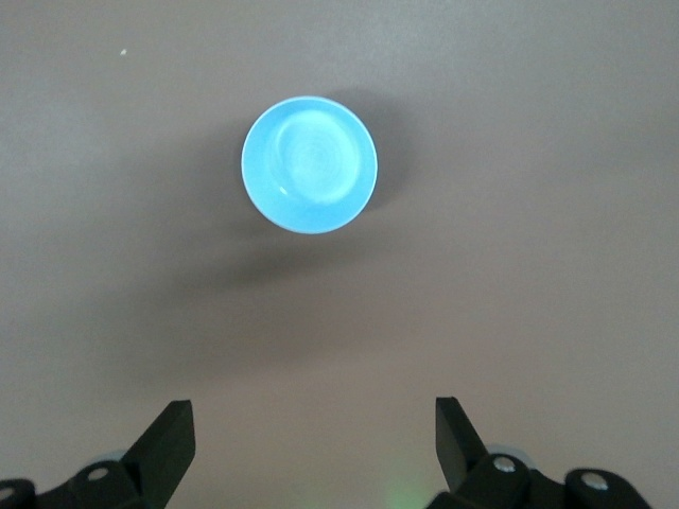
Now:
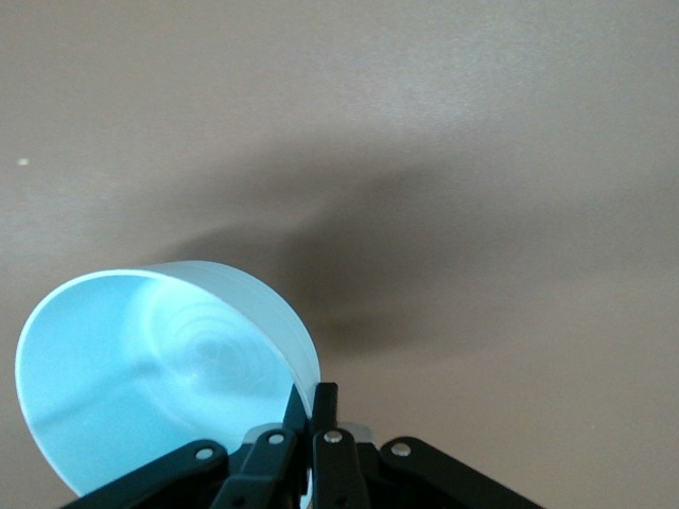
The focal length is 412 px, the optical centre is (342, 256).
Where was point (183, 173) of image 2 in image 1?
[243, 63]
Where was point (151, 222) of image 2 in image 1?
[219, 97]
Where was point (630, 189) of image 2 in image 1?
[521, 87]
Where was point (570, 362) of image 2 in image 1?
[483, 201]
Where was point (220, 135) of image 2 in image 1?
[270, 38]
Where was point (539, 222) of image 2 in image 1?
[468, 106]
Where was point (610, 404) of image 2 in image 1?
[506, 230]
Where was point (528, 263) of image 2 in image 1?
[460, 134]
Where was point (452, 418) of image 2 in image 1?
[410, 239]
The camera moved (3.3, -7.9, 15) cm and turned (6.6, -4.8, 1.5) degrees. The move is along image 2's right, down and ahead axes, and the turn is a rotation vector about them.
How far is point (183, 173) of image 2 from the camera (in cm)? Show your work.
In image 1: (243, 63)
Lens distortion: small
With the camera's turn undone = (243, 63) rotated by (-6.6, 4.8, -1.5) degrees = (278, 123)
Parallax in x = 278 - 183 = 95 px
Pixels from centre = 278 - 342 = -64 px
Depth = (focal length * move right - pixels from centre * move ahead) / parallax = (412 * 3.3 - (-64) * 15) / 95 = (1359.6 - (-960)) / 95 = 2319.6 / 95 = 24.4 cm
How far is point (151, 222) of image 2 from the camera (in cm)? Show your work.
In image 1: (219, 97)
Lens distortion: small
With the camera's turn undone = (219, 97) rotated by (-6.6, 4.8, -1.5) degrees = (256, 155)
Parallax in x = 256 - 151 = 105 px
Pixels from centre = 256 - 342 = -86 px
Depth = (focal length * move right - pixels from centre * move ahead) / parallax = (412 * 3.3 - (-86) * 15) / 105 = (1359.6 - (-1290)) / 105 = 2649.6 / 105 = 25.2 cm
